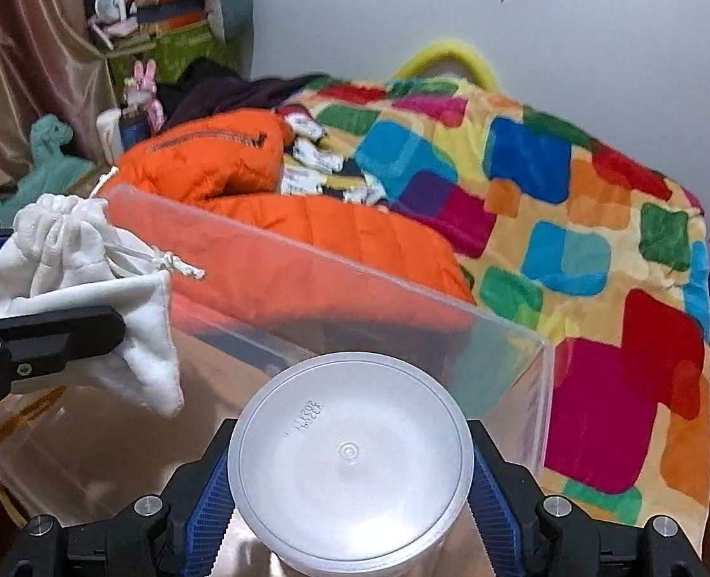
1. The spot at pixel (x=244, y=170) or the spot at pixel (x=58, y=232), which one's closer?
spot at pixel (x=58, y=232)
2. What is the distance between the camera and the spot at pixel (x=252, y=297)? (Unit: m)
0.217
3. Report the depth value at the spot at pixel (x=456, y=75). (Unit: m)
1.303
